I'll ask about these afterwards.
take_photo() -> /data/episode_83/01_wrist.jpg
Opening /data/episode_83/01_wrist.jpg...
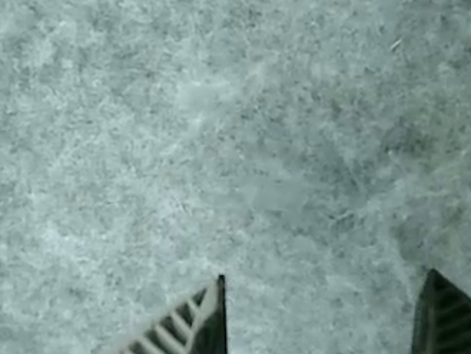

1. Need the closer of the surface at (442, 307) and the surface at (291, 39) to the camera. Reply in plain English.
The surface at (442, 307) is in front.
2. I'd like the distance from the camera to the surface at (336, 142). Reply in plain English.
Its depth is about 16.4 centimeters.
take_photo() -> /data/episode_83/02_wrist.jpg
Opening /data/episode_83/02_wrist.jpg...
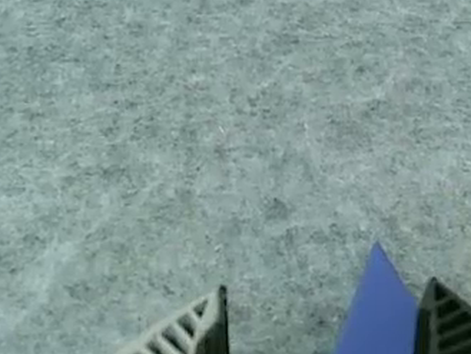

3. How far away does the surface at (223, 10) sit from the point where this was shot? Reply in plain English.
It's 26.2 centimeters away.
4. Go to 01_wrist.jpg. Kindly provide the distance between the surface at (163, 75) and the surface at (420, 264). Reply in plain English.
Somewhere around 8.1 centimeters.
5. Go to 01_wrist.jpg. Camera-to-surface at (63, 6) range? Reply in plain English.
16.7 centimeters.
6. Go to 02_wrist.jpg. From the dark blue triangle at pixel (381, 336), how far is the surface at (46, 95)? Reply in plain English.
14.0 centimeters or so.
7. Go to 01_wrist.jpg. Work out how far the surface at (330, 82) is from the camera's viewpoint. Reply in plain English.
It's about 16.3 centimeters away.
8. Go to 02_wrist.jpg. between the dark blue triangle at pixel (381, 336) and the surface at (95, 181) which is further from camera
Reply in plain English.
The surface at (95, 181).
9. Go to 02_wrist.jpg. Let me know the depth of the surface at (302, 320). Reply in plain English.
Around 18.5 centimeters.
